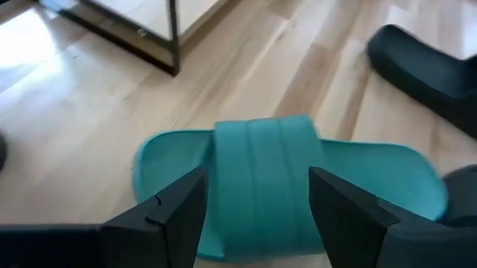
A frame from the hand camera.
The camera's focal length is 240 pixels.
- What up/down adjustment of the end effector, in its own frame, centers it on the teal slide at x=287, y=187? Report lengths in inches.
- down 1.3 in
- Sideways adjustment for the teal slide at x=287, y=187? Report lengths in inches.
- right 0.9 in
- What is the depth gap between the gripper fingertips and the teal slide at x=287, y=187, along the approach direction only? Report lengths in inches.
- 1.8 in
